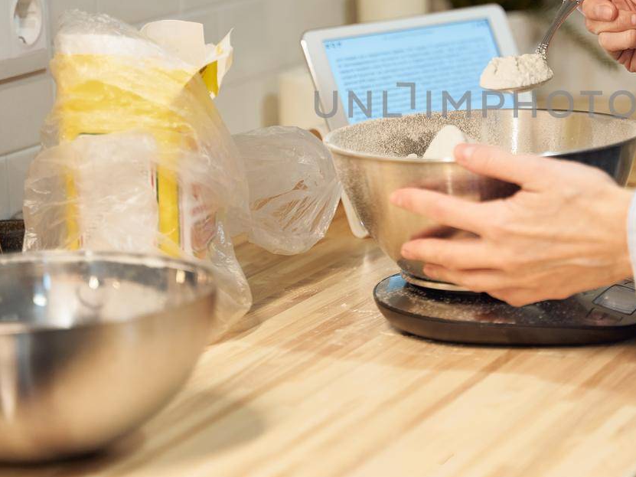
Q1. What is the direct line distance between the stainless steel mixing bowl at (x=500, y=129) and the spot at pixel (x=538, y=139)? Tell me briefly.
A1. They're about 0.1 ft apart.

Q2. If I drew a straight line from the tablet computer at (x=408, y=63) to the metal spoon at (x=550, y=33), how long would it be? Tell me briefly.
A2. About 0.7 ft.

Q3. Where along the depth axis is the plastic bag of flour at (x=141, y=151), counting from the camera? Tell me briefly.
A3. 4.7 ft or so.

